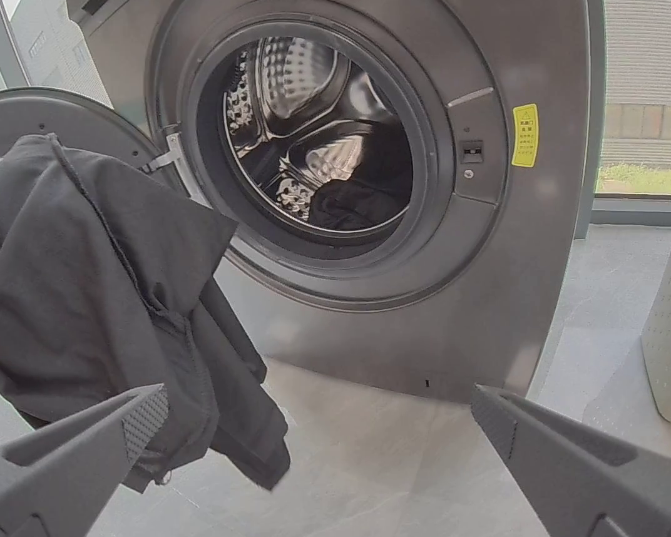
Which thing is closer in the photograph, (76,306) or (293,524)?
(76,306)

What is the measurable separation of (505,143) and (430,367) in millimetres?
361

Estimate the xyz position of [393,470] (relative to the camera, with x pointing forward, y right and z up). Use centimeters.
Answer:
(49.5, 9.7, -33.4)

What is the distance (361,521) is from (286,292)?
38.5cm

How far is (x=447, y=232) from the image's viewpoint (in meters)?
0.337

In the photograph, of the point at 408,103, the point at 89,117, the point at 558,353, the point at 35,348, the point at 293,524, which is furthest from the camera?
the point at 558,353

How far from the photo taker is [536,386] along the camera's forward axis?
533 mm

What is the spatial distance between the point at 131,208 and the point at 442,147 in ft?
0.848

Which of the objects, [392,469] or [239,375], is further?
[392,469]

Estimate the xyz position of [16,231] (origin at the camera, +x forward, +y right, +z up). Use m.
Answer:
(0.125, -0.168, 0.014)

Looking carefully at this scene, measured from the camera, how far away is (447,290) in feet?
1.255

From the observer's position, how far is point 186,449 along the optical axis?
0.569 ft

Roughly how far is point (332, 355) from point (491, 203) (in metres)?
0.403

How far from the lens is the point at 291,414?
618mm

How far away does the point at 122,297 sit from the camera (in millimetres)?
160

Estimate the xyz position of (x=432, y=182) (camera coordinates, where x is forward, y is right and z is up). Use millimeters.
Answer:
(302, 95, 82)

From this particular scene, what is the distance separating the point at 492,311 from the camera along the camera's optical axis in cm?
37.5

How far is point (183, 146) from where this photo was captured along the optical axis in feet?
1.296

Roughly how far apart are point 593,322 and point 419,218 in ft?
1.781

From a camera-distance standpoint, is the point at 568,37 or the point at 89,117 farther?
the point at 89,117

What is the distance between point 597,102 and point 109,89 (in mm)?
937

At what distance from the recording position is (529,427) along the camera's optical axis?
0.076 metres

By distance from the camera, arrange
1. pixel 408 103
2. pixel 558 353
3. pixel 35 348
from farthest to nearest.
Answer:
pixel 558 353 → pixel 408 103 → pixel 35 348
